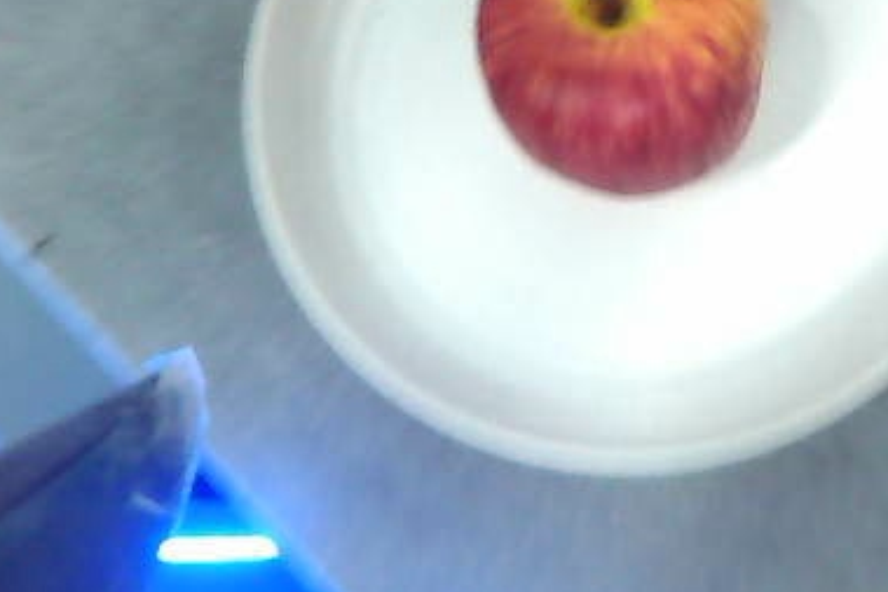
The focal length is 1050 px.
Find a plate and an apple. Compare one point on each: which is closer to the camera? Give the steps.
Plate: pixel (570, 326), depth ≈ 28.2 cm
Apple: pixel (624, 15), depth ≈ 22.9 cm
Comparison: 22.9 < 28.2
Closer: apple
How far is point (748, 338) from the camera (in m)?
0.275
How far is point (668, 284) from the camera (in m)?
0.282
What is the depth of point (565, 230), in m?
0.288
